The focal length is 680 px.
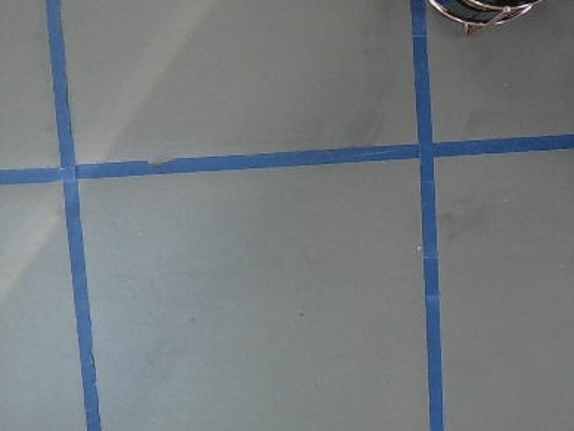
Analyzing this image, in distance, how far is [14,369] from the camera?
1.652 ft

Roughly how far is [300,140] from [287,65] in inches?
2.01

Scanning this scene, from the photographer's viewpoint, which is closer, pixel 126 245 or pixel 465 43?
pixel 465 43

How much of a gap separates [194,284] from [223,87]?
0.450 feet

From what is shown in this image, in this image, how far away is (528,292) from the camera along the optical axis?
18.32 inches

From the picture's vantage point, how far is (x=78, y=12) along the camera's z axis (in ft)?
1.53

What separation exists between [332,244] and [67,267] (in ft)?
0.61

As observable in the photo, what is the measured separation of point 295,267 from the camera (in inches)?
18.79

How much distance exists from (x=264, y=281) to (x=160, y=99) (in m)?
0.14

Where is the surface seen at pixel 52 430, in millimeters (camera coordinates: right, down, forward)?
(-166, 153, 507)

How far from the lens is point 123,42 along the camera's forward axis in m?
0.47

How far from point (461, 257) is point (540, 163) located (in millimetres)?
85

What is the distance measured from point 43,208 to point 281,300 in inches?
6.86

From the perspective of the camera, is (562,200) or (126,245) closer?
(562,200)

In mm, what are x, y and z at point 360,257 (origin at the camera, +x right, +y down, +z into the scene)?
(51, 29, 472)

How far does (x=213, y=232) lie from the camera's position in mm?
479

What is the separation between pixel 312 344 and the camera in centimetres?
48.3

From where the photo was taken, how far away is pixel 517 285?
0.47 metres

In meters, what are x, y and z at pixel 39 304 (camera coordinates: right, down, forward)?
(-0.172, 0.062, 0.496)

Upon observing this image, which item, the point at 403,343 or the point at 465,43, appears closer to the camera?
the point at 465,43

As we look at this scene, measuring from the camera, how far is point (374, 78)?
17.96 inches
